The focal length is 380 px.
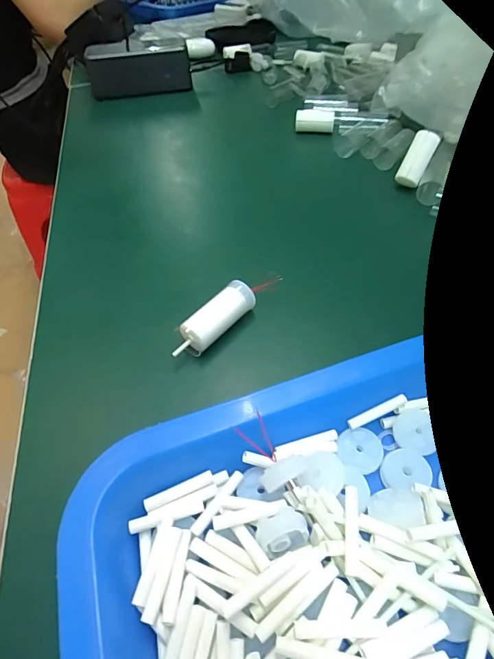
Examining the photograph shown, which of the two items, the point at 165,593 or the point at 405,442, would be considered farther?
the point at 405,442

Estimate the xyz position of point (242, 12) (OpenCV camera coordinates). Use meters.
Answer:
(-0.009, -0.605, 0.729)

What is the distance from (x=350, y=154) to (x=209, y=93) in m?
0.245

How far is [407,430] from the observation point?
0.181 m

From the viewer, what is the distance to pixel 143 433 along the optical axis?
0.162m

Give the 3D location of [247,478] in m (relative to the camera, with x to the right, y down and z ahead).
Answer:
(0.000, 0.066, 0.169)

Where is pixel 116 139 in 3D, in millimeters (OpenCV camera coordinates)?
(-158, -229, 461)

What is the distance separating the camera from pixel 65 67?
0.703m

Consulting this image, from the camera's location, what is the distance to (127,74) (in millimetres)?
511

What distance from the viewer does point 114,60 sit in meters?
0.496

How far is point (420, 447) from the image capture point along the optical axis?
0.578ft

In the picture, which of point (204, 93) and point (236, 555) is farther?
point (204, 93)

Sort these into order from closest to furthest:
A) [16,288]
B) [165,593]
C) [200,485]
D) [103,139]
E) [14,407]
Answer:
[165,593], [200,485], [103,139], [14,407], [16,288]

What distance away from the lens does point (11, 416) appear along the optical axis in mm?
1087

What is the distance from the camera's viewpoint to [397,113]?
0.412m

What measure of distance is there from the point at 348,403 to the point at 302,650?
0.094m

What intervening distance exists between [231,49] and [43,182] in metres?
0.663

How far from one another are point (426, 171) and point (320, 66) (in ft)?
1.122

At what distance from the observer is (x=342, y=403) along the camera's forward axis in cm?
17.9

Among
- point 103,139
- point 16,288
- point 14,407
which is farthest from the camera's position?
point 16,288

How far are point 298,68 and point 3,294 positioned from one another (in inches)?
51.50

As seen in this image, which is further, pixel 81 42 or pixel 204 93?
pixel 81 42

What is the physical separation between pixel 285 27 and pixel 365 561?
2.683 feet
